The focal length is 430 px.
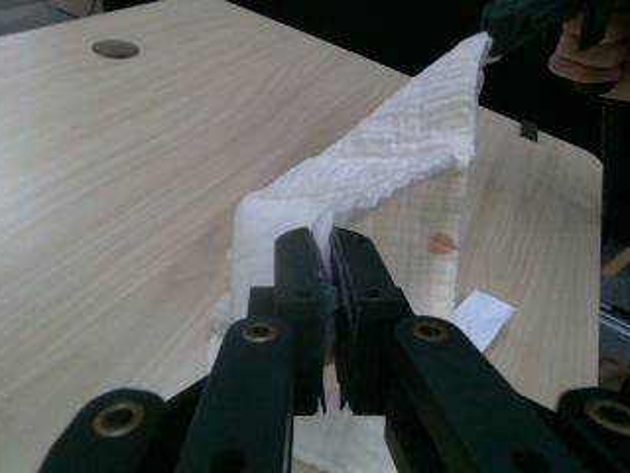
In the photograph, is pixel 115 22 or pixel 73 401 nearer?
pixel 73 401

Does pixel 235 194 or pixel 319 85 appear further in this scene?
pixel 319 85

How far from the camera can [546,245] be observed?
0.38 metres

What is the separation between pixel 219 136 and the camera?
37.5 centimetres

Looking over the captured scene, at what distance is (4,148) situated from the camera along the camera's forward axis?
0.982ft

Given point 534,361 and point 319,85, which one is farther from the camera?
point 319,85

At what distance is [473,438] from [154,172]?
31.5 centimetres

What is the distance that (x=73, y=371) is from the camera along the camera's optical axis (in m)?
0.20

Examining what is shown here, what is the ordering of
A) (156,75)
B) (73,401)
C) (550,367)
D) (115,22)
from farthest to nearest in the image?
(115,22)
(156,75)
(550,367)
(73,401)

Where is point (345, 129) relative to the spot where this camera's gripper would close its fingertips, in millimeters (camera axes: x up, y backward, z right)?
(115, -323, 29)

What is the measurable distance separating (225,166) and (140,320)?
0.16m

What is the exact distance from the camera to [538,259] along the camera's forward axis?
14.17 inches

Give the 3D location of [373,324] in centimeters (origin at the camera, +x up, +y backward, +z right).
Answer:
(-1.6, -7.7, 1.0)

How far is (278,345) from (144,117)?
14.10 inches

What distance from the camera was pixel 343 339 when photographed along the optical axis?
86 mm

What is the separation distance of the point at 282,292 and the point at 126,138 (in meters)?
0.32

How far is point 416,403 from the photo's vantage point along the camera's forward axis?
63mm

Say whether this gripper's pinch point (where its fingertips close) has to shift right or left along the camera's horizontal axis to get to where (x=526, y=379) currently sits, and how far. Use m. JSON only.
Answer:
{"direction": "right", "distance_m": 0.127}

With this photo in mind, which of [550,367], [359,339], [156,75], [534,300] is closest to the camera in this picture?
[359,339]

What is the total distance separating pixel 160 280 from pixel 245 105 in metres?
0.23

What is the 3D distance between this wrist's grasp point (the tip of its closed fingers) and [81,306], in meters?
0.18

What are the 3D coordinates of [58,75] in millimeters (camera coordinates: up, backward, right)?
(153, -384, -245)

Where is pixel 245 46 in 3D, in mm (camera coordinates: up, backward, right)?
(239, -528, -89)

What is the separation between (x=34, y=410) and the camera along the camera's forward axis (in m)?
0.18

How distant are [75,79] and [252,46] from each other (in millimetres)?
228

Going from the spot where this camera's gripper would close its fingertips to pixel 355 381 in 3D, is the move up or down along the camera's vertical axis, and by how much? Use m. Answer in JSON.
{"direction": "down", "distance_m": 0.020}

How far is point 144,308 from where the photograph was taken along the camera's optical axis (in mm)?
237
